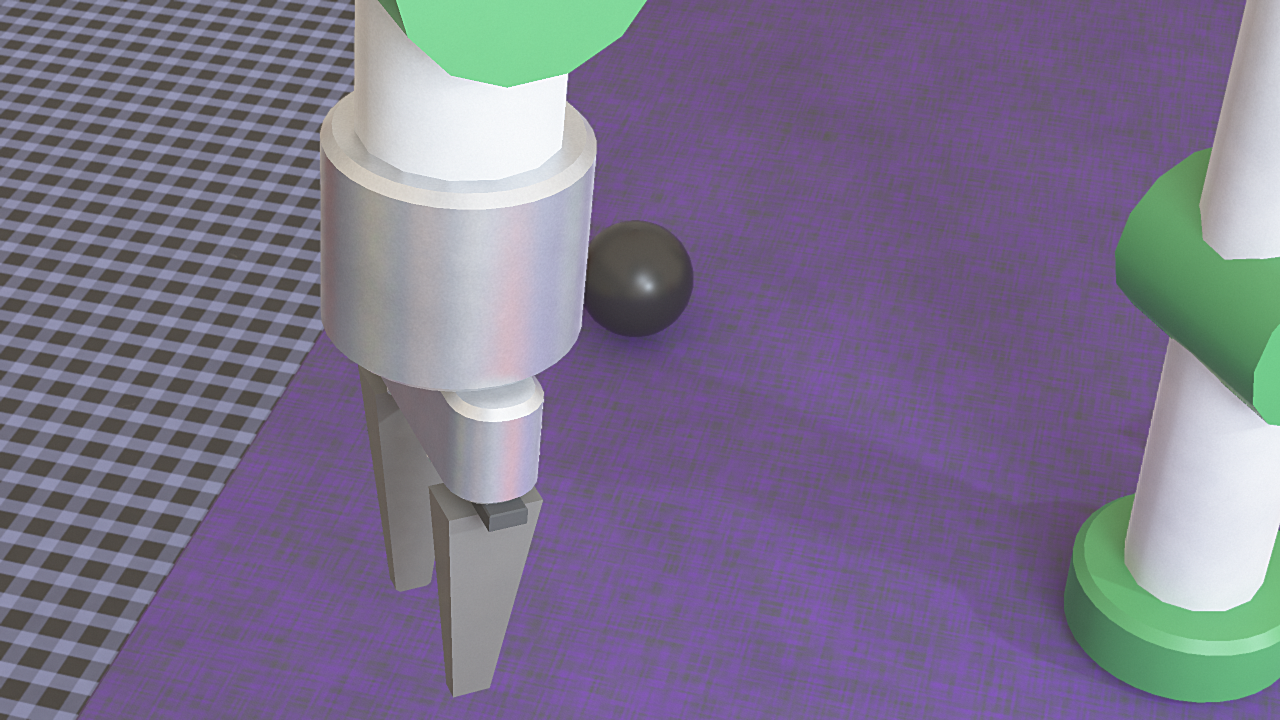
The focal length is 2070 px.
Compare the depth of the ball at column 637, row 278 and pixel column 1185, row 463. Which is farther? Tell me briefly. Probably the ball at column 637, row 278.
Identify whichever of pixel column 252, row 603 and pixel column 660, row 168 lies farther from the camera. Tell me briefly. Pixel column 660, row 168.
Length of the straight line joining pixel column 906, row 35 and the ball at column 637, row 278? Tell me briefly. I'd say 35 cm.
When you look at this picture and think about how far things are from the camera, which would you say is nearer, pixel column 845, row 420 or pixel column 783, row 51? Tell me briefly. Pixel column 845, row 420 is closer.
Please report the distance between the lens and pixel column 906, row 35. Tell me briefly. 125 cm, roughly.
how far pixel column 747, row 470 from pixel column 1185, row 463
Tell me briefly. Close to 22 cm.
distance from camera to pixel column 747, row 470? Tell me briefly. 94 cm or so.
